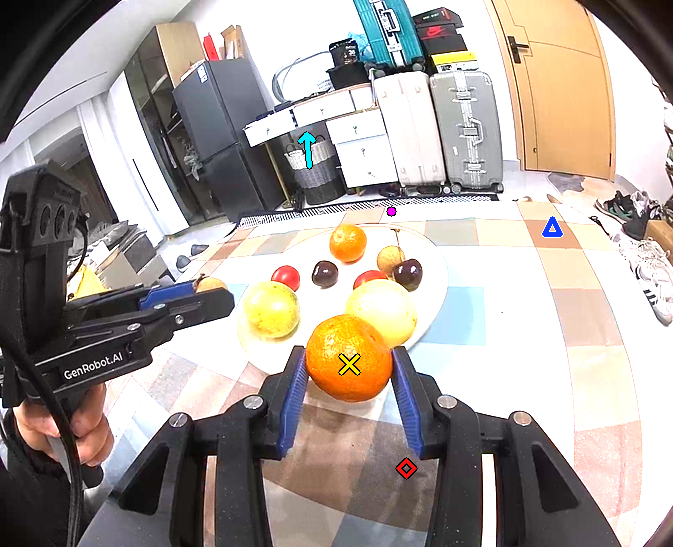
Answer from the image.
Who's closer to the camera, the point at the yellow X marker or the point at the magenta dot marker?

The point at the yellow X marker.

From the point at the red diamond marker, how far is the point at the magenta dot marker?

About 32.9 cm.

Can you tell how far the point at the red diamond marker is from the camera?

About 12.1 cm.

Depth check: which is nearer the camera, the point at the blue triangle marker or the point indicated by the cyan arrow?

The point at the blue triangle marker.

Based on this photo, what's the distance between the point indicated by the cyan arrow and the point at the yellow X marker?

About 220.9 cm.

